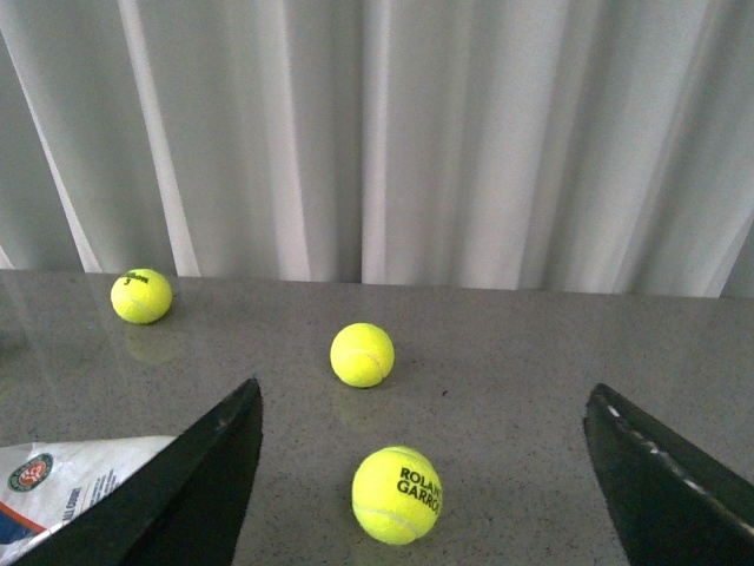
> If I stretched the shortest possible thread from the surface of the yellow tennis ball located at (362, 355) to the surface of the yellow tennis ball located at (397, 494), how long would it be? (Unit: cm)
12.4 cm.
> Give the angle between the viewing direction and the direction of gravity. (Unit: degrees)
62 deg.
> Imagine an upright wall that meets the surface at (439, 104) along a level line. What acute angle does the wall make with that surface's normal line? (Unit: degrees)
87 deg.
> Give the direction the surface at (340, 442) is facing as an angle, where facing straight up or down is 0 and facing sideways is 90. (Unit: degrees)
0 deg.
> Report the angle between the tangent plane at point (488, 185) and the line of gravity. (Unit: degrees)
4 deg.
